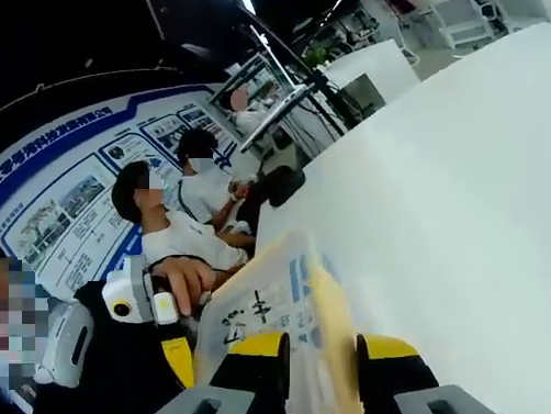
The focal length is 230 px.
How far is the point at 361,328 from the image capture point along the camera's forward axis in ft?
0.58

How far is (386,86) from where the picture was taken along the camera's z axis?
1.52 meters

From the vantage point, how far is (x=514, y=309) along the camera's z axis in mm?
81

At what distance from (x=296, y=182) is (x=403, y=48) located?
7.118ft

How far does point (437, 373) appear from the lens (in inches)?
3.92

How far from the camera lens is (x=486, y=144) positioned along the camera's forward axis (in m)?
0.18

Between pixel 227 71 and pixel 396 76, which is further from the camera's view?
pixel 227 71

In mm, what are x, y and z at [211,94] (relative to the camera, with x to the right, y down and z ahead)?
(-1528, -2488, 4646)

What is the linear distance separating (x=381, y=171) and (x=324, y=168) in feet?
0.53

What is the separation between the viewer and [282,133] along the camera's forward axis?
2.17m

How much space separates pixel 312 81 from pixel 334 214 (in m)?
0.59

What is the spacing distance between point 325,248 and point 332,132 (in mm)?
1593

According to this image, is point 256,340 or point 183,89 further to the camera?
point 183,89

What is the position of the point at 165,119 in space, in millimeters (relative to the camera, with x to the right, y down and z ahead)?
(-1526, -1187, 2727)

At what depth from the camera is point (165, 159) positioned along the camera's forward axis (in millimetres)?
2277

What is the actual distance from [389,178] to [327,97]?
1.979 feet

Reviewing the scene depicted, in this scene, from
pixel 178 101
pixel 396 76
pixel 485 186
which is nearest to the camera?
pixel 485 186

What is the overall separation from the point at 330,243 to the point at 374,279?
9.4 centimetres

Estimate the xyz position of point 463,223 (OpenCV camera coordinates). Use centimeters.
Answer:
(16.7, 1.1, 15.9)

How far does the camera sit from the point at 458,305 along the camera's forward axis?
0.12 meters

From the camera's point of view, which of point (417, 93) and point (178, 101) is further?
point (178, 101)

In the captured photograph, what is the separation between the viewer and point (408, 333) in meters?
0.14

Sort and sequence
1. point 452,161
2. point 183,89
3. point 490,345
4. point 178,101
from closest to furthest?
point 490,345, point 452,161, point 178,101, point 183,89
